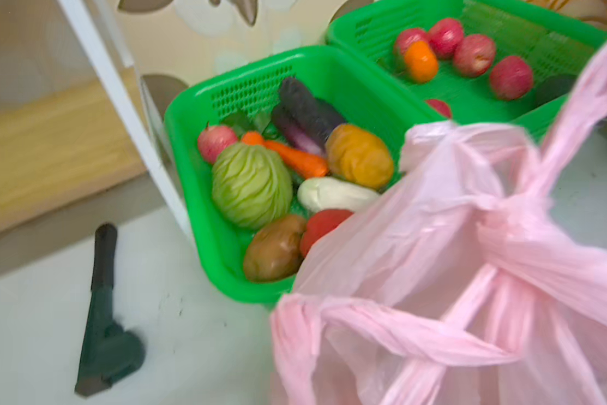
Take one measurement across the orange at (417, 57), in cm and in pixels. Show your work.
Actual size: about 5.9 cm
Opposite edges: (411, 45), (429, 80)
Size in the image = sqrt((429 - 411)^2 + (80 - 45)^2) = 39 px
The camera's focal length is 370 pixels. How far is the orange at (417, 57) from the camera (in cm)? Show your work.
Distance = focal length * actual size / size in the image = 370 * 5.9 / 39 = 56.0 cm
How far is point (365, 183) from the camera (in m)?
0.416
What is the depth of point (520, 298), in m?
0.125
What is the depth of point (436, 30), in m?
0.609
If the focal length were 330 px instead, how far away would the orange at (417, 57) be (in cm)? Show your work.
Distance = focal length * actual size / size in the image = 330 * 5.9 / 39 = 49.9 cm
